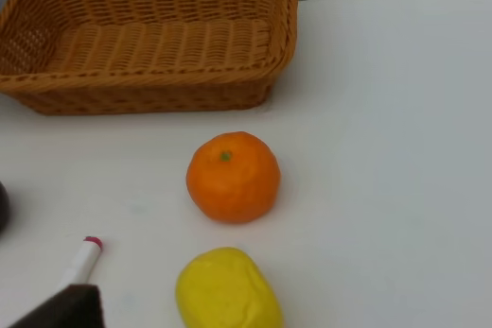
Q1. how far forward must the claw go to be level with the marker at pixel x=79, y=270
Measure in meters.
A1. Approximately 0.264 meters.

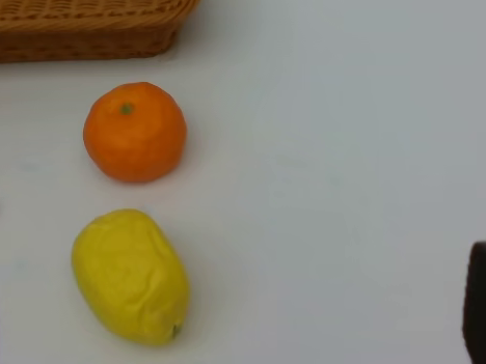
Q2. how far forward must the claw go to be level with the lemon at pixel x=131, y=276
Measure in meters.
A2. Approximately 0.187 meters.

